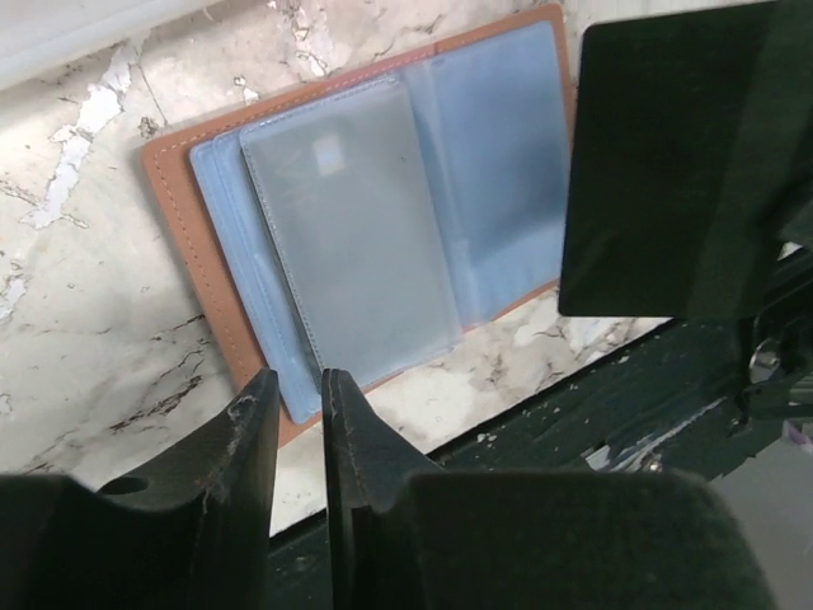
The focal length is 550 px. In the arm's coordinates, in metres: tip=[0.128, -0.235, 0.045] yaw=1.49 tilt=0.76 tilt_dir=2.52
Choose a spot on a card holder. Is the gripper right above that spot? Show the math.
Card holder: at (461, 223)
Where the gripper would land: (263, 349)
Error right in the picture ≈ 0.077 m
Error up in the picture ≈ 0.038 m
Picture right, in the arm's axes = (cos(yaw), sin(yaw)) = (cos(1.49), sin(1.49)) = (0.081, 0.997)
Picture up, in the arm's axes = (-sin(yaw), cos(yaw)) = (-0.997, 0.081)
Move = error right × picture right + error up × picture up = 0.077 × (0.081, 0.997) + 0.038 × (-0.997, 0.081) = (-0.032, 0.080) m
Target = tip + move = (0.128, -0.235) + (-0.032, 0.080) = (0.096, -0.155) m
Length of the move = √((-0.032)² + 0.080²) = 0.086 m
Lined up (within 0.02 m)? 0.086 ≥ 0.02, so no
